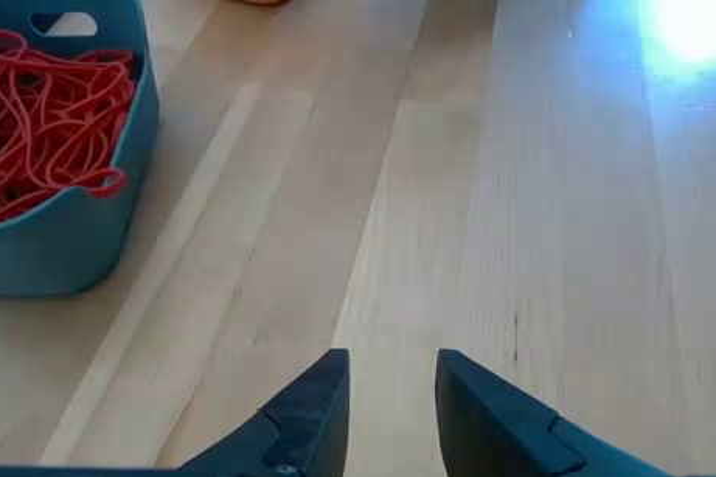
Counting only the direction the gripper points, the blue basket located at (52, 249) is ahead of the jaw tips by 8.6 centimetres.
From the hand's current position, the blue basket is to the left.
